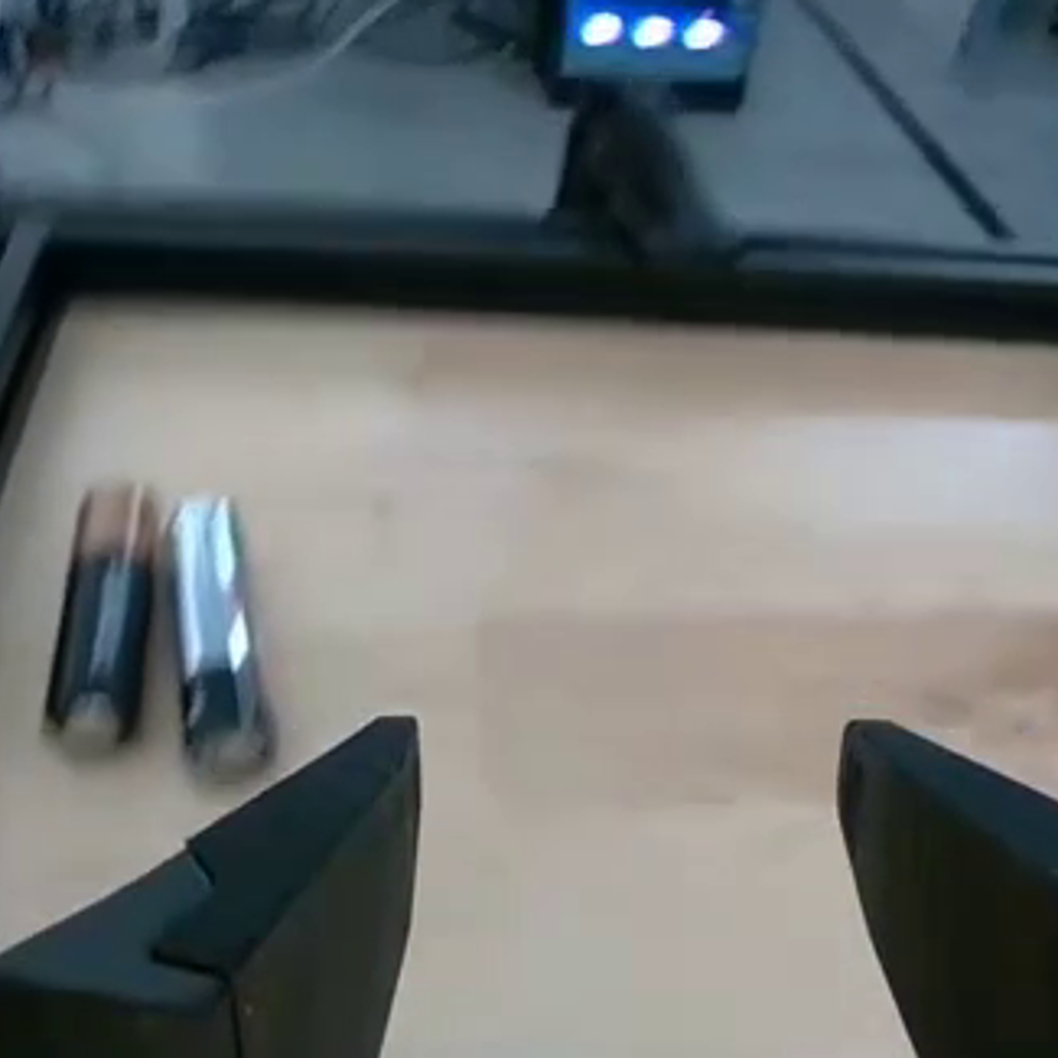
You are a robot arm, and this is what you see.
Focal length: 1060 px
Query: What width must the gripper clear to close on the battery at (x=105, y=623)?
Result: 1.4 cm.
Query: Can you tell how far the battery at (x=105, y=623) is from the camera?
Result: 17.2 cm.
